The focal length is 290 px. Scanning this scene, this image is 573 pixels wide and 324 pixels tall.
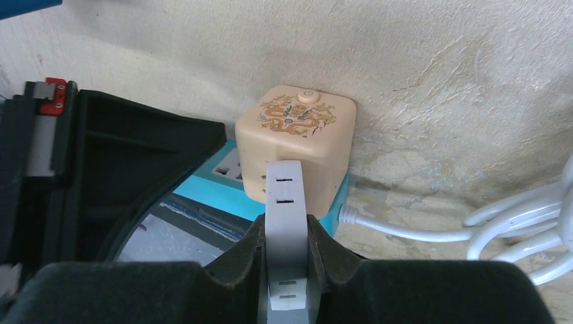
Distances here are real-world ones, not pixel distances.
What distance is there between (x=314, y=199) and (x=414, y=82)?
0.083 meters

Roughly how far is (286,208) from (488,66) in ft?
0.381

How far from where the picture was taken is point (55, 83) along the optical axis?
0.131 metres

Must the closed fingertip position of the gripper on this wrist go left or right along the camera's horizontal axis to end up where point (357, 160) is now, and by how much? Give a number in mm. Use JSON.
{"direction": "right", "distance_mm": 48}

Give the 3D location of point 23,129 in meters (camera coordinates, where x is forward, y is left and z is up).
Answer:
(0.117, 0.108, 0.015)

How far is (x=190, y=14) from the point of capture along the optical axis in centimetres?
18.9

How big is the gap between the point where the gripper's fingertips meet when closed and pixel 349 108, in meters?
0.071

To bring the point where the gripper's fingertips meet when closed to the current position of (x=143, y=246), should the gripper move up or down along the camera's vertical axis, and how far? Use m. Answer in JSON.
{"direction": "down", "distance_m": 0.121}

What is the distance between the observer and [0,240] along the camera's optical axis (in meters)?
0.099

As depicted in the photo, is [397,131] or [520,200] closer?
[520,200]

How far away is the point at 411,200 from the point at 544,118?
0.300ft

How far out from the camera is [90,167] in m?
0.142

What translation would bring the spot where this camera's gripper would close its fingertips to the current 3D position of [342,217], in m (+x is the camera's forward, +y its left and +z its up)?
(0.059, -0.038, -0.010)

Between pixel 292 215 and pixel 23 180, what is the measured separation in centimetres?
10.5

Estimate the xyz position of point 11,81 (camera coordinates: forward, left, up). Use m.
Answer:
(0.362, 0.351, 0.106)

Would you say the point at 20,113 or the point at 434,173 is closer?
the point at 20,113

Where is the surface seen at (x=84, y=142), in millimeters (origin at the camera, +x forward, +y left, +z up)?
(135, 96, 11)

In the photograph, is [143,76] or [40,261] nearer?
[40,261]

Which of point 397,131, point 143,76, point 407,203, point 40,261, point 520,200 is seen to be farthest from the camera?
point 143,76

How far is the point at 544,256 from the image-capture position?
0.190 meters

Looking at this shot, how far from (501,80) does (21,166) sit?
0.210 m

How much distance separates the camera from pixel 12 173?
4.31 inches

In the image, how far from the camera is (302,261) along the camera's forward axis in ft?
0.373

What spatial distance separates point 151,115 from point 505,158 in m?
0.200

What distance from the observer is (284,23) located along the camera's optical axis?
167mm

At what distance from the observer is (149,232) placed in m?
0.476

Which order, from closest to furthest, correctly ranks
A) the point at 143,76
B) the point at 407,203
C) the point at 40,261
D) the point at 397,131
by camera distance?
1. the point at 40,261
2. the point at 397,131
3. the point at 407,203
4. the point at 143,76
